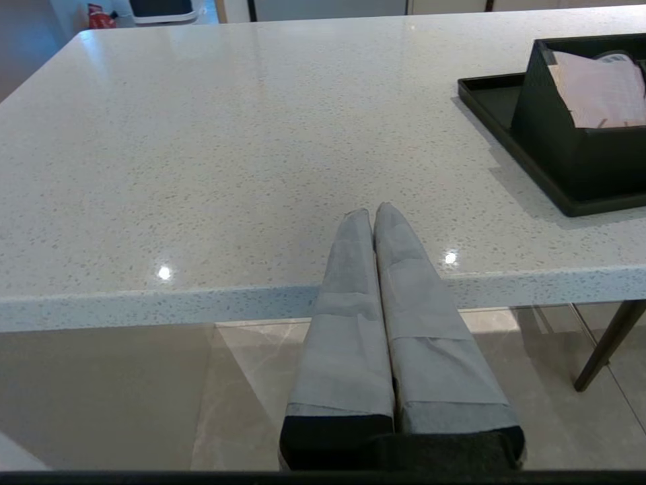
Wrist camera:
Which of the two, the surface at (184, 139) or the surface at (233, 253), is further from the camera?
surface at (184, 139)

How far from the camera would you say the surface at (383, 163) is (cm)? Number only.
42.6

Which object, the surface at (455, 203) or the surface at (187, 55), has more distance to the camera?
surface at (187, 55)

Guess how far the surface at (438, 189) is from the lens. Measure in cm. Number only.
39.2

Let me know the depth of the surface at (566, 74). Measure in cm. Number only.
35.9

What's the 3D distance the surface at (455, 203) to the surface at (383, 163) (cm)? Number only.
8.6

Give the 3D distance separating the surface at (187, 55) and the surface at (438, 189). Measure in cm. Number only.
45.8

